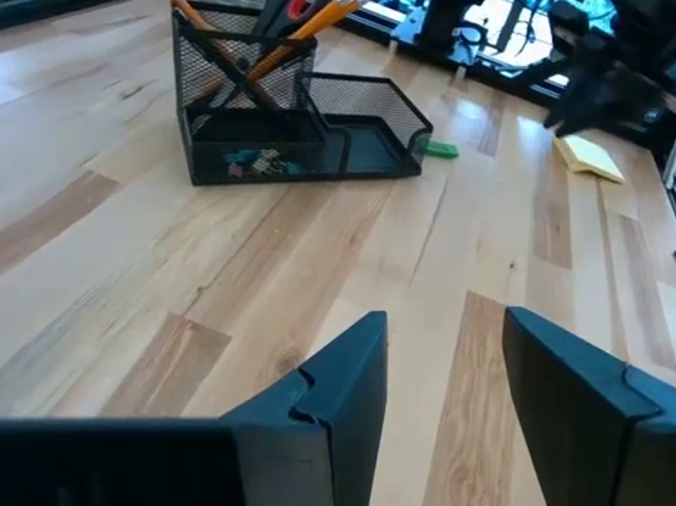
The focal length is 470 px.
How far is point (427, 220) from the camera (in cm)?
41.3
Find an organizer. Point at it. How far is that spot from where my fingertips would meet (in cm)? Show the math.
Where the fingertips would meet: pixel (448, 332), depth ≈ 11.0 cm
Organizer: pixel (298, 125), depth ≈ 43.1 cm
Forward = object depth - fingertip depth = 43.1 - 11.0 = 32.1 cm
Right of the fingertips ≈ -10.9 cm
Down from the fingertips ≈ -13.5 cm
Total distance = √(forward² + right² + down²) = √(32.1² + (-10.9)² + (-13.5)²) = 36.5 cm
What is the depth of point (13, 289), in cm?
25.7
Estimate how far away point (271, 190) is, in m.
0.382
